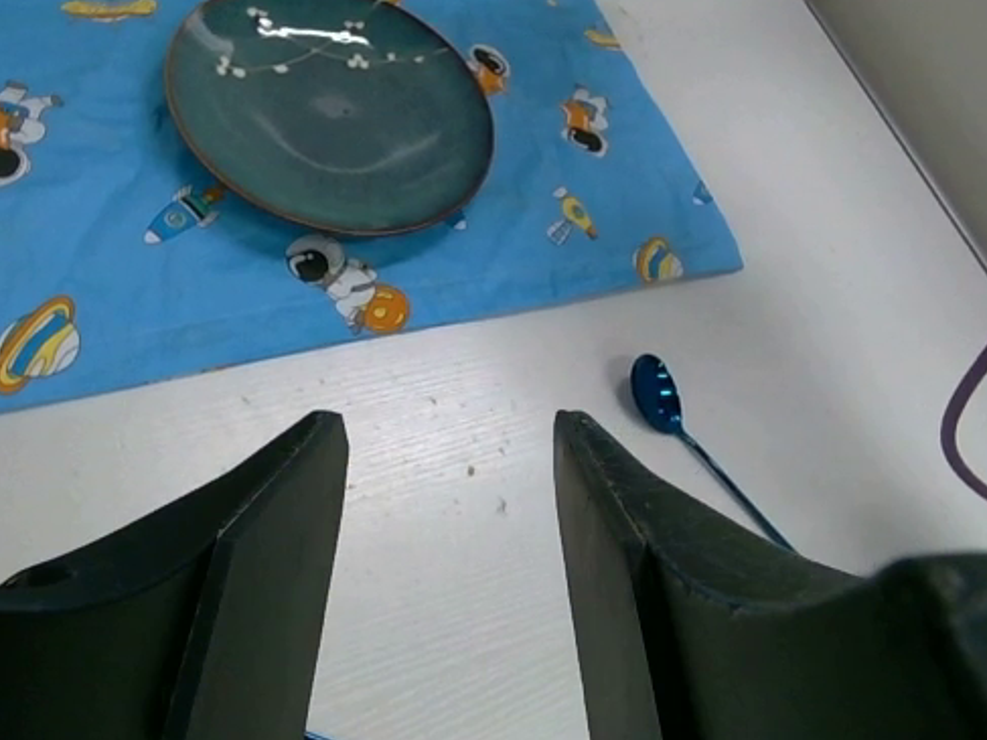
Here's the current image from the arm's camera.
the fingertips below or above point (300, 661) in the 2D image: above
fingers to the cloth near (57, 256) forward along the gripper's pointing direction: 0.219 m
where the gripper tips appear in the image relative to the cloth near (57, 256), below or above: below
